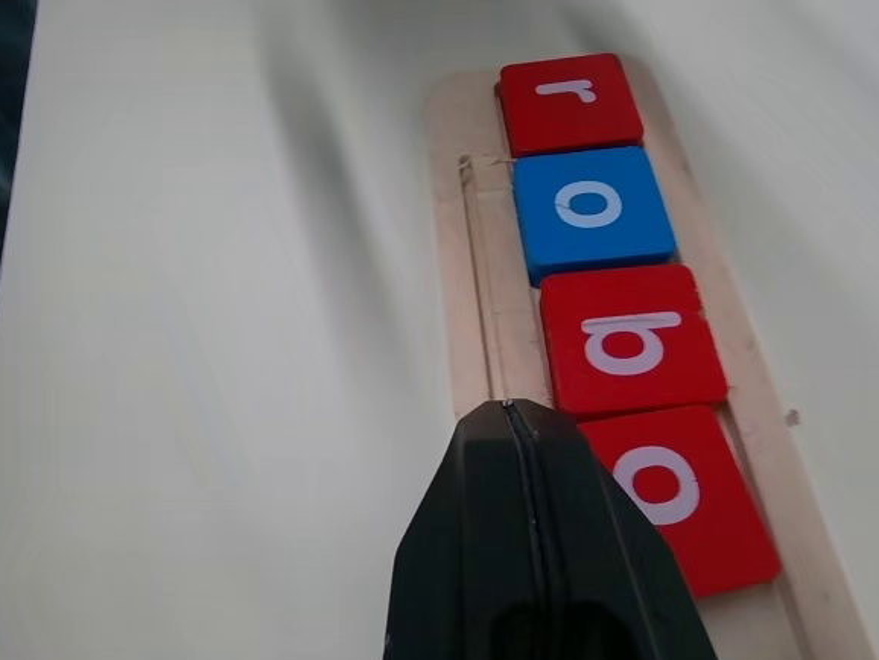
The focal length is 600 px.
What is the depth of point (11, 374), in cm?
13.9
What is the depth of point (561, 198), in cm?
13.2
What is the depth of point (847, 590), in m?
0.10
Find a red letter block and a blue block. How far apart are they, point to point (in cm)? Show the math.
Red letter block: pixel (669, 456), depth ~ 10.6 cm
Blue block: pixel (592, 206), depth ~ 13.1 cm
Difference in the image plane ~ 5.2 cm
Depth difference = 13.1 - 10.6 = 2.5 cm
Total distance = sqrt(difference in the image plane**2 + depth difference**2) = sqrt(5.2**2 + 2.5**2) = 5.8 cm
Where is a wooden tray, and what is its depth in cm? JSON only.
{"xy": [791, 642], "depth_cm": 10.0}
